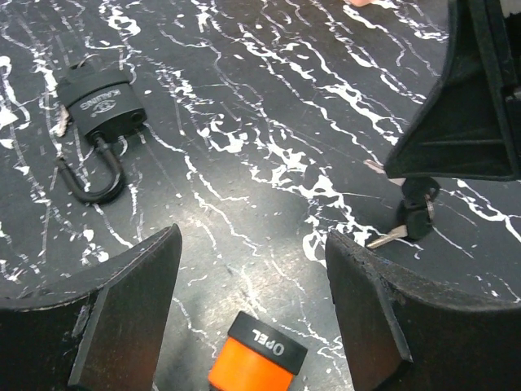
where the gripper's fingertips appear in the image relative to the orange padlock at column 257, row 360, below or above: Above.
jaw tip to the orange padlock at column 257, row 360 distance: 7.5 centimetres.
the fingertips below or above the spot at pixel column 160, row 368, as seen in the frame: Above.
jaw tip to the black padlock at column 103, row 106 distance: 18.2 centimetres.
